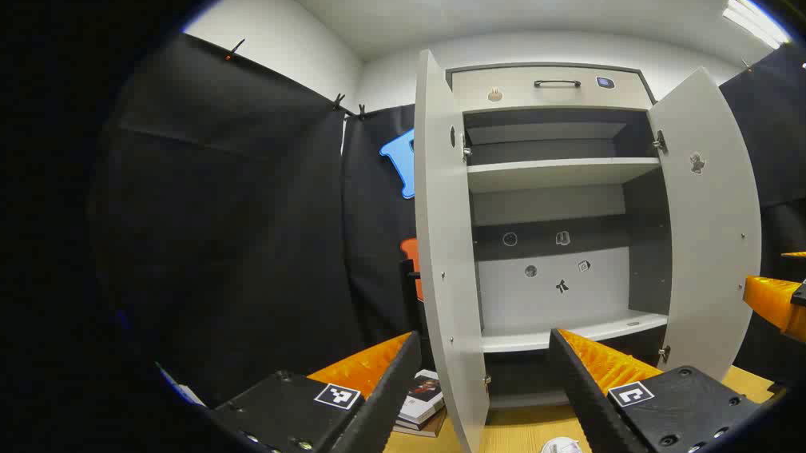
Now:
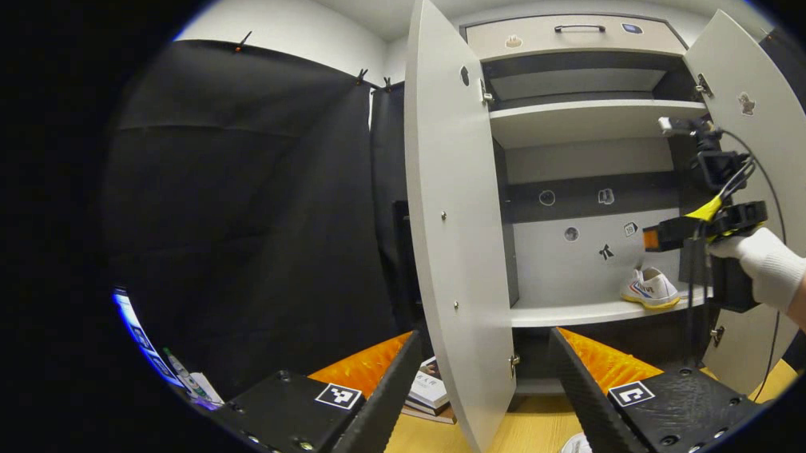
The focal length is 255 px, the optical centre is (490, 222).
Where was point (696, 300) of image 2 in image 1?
[643, 327]
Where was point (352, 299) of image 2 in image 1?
[323, 325]
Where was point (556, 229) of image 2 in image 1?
[517, 267]
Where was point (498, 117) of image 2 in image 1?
[475, 171]
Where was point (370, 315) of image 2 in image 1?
[339, 341]
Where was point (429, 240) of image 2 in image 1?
[436, 295]
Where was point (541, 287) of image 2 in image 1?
[504, 318]
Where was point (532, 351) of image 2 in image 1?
[497, 374]
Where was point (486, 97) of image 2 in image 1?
[465, 152]
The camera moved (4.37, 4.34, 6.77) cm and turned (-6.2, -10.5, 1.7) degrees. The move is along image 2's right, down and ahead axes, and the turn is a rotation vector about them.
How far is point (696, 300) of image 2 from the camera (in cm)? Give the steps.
In image 1: (643, 327)
Lens distortion: too large to triangulate
Depth ≈ 35.4 cm
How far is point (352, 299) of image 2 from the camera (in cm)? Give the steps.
In image 1: (323, 325)
Lens distortion: too large to triangulate
Depth ≈ 79.6 cm
